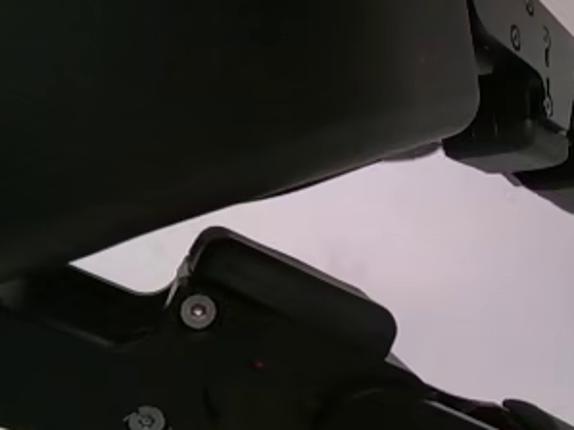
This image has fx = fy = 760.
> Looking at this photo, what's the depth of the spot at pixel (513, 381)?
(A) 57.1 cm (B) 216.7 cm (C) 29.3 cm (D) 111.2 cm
C
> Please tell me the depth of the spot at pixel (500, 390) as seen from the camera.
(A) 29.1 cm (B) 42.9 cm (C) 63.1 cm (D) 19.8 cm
A
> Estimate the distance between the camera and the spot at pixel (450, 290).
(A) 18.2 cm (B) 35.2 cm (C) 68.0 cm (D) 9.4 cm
B
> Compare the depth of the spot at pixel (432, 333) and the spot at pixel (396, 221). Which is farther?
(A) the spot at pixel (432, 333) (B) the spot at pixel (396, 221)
B
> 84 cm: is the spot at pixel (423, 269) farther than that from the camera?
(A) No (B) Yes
A
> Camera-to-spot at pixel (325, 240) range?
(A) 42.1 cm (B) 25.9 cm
A
